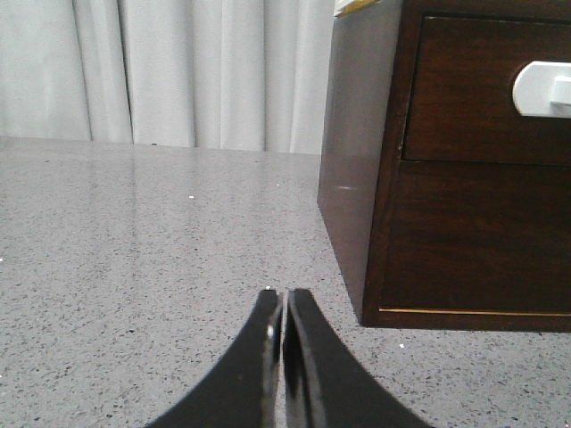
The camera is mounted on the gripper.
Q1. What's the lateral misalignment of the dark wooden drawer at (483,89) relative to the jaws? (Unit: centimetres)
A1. 11.4 centimetres right

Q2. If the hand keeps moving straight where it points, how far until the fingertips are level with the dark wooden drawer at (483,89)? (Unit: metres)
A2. 0.157 metres

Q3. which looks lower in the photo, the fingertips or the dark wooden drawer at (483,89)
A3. the fingertips

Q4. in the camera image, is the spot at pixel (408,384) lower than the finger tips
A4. yes

